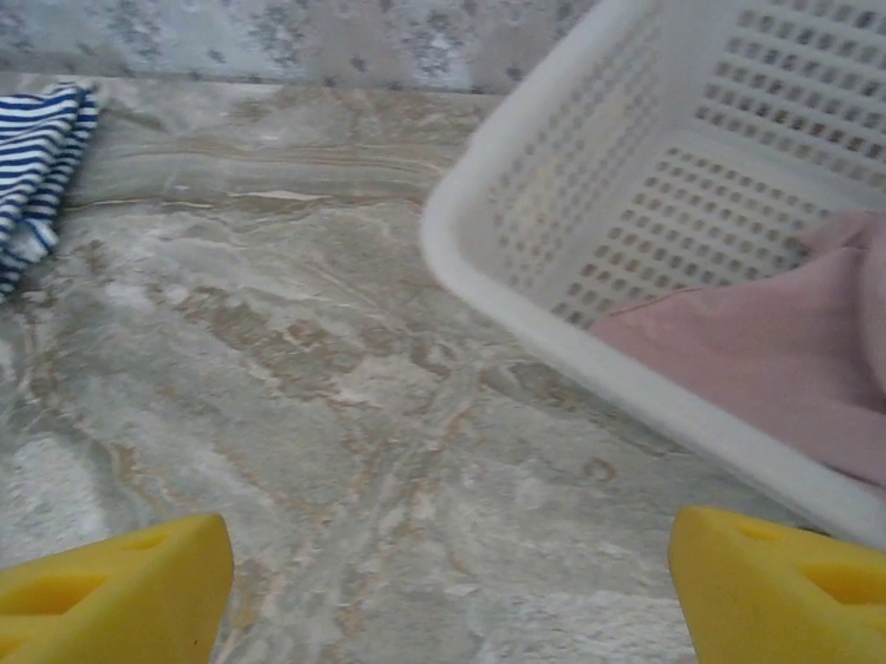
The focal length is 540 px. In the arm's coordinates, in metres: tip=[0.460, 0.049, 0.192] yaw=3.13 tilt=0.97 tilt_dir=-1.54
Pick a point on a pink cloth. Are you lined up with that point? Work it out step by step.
Pink cloth: pixel (770, 349)
Going straight down, the gripper lands at: (475, 605)
Gap right in the picture ≈ 0.134 m
Gap up in the picture ≈ 0.094 m
Picture right, in the arm's axes = (cos(yaw), sin(yaw)) = (cos(3.13), sin(3.13)) = (-1.000, 0.012)
Picture up, in the arm's axes = (-sin(yaw), cos(yaw)) = (-0.012, -1.000)
Move = gap right * picture right + gap up * picture up = 0.134 * (-1.000, 0.012) + 0.094 * (-0.012, -1.000) = (-0.135, -0.092) m
New position = tip + move = (0.460, 0.049) + (-0.135, -0.092) = (0.325, -0.043) m
Length of the move = sqrt((-0.135)^2 + (-0.092)^2) = 0.163 m
Lined up (within 0.02 m)? 0.163 >= 0.02, so no
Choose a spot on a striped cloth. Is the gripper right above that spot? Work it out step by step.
Striped cloth: pixel (44, 127)
Going straight down, the gripper lands at: (475, 605)
Gap right in the picture ≈ -0.275 m
Gap up in the picture ≈ 0.289 m
Picture right, in the arm's axes = (cos(yaw), sin(yaw)) = (cos(3.13), sin(3.13)) = (-1.000, 0.012)
Picture up, in the arm's axes = (-sin(yaw), cos(yaw)) = (-0.012, -1.000)
Move = gap right * picture right + gap up * picture up = -0.275 * (-1.000, 0.012) + 0.289 * (-0.012, -1.000) = (0.272, -0.292) m
New position = tip + move = (0.460, 0.049) + (0.272, -0.292) = (0.732, -0.243) m
Length of the move = sqrt(0.272^2 + (-0.292)^2) = 0.399 m
Lined up (within 0.02 m)? 0.399 >= 0.02, so no
